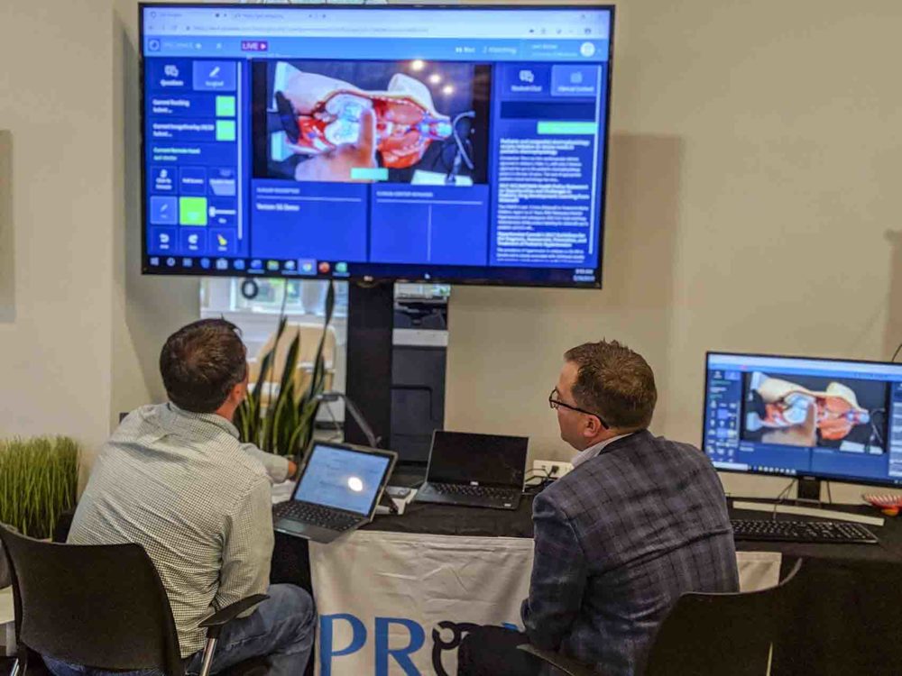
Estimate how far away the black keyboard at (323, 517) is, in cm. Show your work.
Opposite edges: (272, 509), (363, 520)
True span ≈ 25.6 cm
Span in the image = √((363 − 272)² + (520 − 509)²) = 92 px
Focal length ≈ 840 px
Distance from the camera = focal length × true span / span in the image = 840 × 25.6 / 92 = 233.7 cm
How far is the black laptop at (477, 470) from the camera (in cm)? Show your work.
Opposite edges: (427, 465), (525, 474)
True span ≈ 31.3 cm
Span in the image = √((525 − 427)² + (474 − 465)²) = 98 px
Distance from the camera = focal length × true span / span in the image = 840 × 31.3 / 98 = 268.3 cm
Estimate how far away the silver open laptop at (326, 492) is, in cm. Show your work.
Opposite edges: (350, 444), (312, 541)
True span ≈ 30.1 cm
Span in the image = √((350 − 312)² + (541 − 444)²) = 104 px
Distance from the camera = focal length × true span / span in the image = 840 × 30.1 / 104 = 243.1 cm
